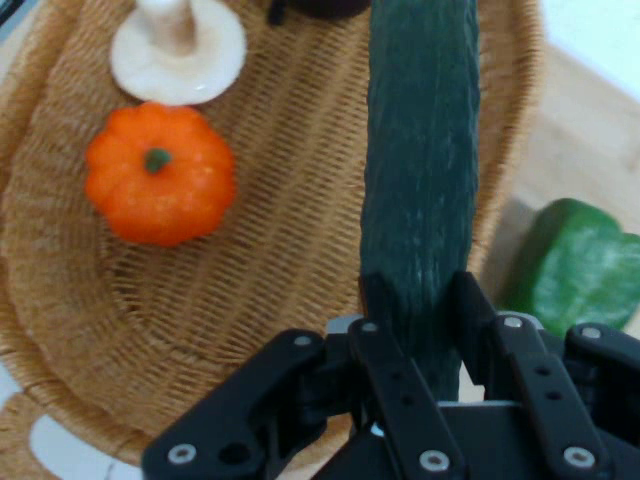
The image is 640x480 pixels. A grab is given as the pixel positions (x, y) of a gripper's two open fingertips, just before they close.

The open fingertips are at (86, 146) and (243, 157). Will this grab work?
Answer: Yes

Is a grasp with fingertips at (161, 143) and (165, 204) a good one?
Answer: No

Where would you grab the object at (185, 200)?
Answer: [[99, 227], [222, 127]]

